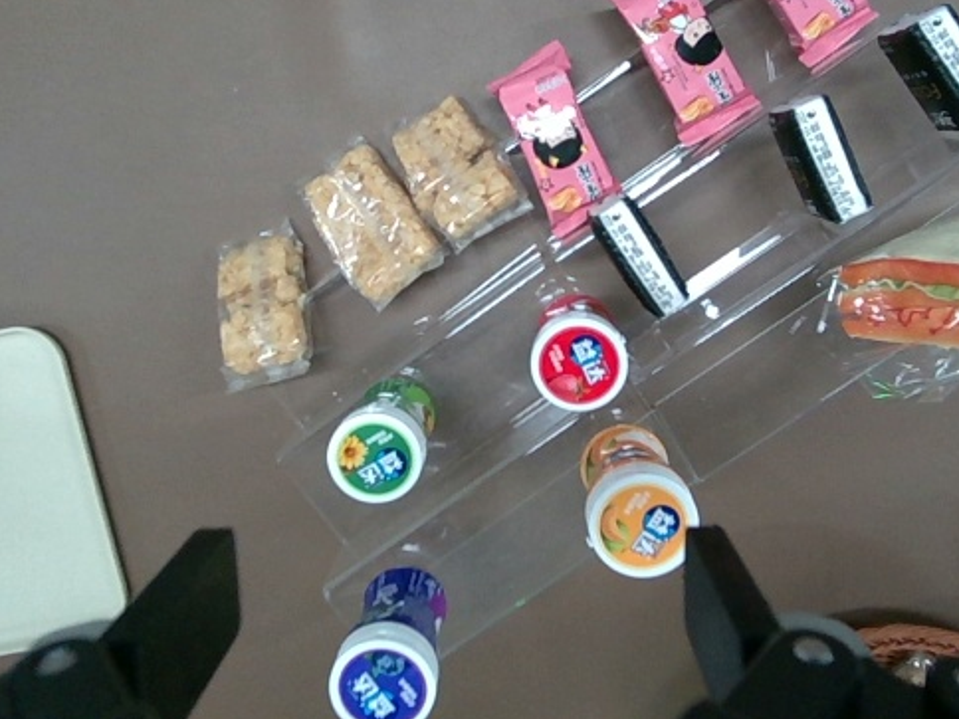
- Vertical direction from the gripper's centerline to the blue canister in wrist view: down
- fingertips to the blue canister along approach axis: 20.8 cm
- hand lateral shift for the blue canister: 6.0 cm left
